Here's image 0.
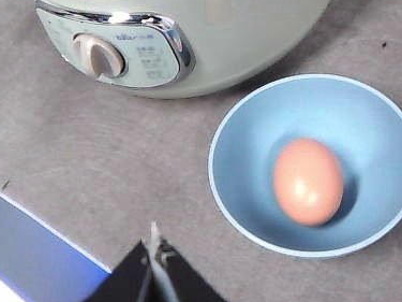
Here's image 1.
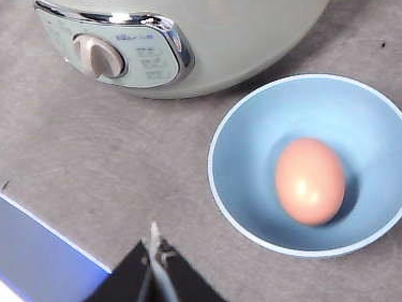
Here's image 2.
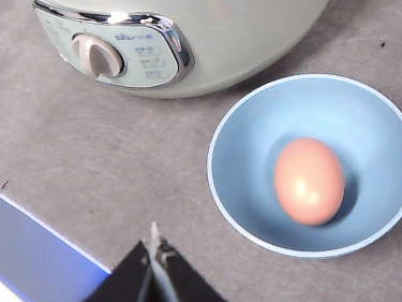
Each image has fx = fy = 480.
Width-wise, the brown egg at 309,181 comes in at 4.4 cm.
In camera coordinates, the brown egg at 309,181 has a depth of 30.2 cm.
